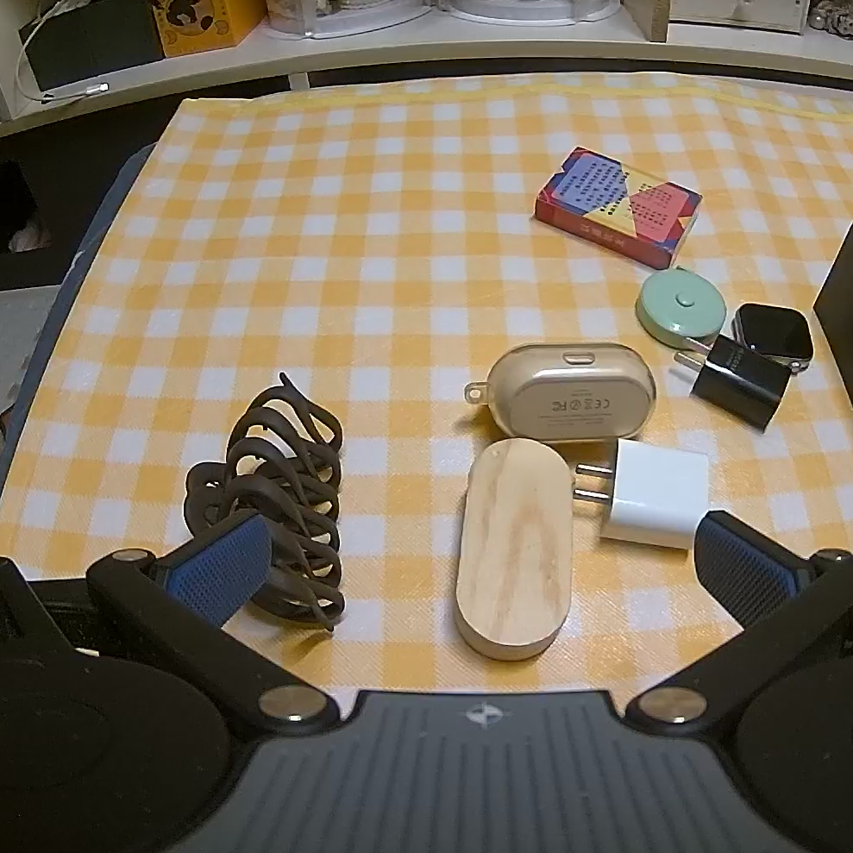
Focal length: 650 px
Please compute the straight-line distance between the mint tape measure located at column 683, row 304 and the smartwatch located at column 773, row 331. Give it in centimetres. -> 5.3 cm
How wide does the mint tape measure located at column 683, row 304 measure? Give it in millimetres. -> 49 mm
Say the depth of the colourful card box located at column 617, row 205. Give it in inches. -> 14.5 in
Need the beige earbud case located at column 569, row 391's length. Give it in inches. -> 3.4 in
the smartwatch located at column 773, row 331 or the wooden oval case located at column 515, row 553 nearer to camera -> the wooden oval case
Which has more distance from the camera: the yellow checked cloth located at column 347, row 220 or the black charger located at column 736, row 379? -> the yellow checked cloth
